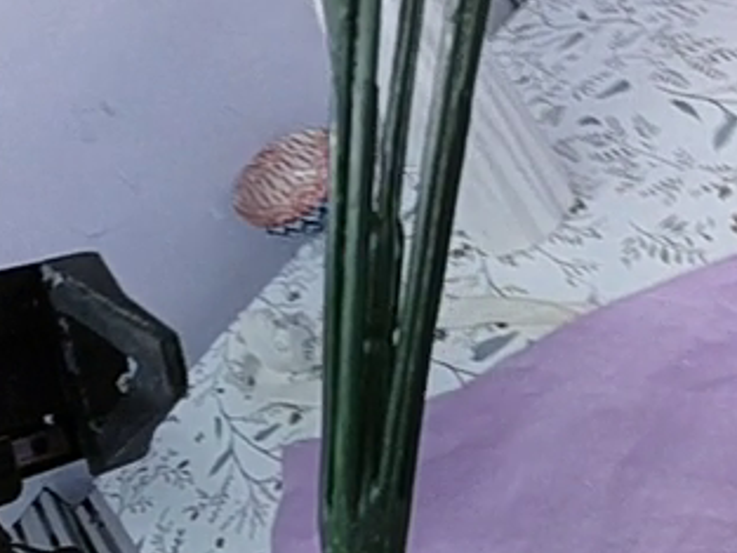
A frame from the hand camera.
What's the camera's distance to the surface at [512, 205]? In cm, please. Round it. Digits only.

51

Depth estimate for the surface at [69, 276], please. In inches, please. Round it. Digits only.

9

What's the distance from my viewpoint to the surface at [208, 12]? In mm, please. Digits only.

704

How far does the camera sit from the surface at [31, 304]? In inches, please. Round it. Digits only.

9

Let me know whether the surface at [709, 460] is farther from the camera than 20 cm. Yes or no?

yes

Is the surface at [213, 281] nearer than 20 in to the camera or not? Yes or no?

no

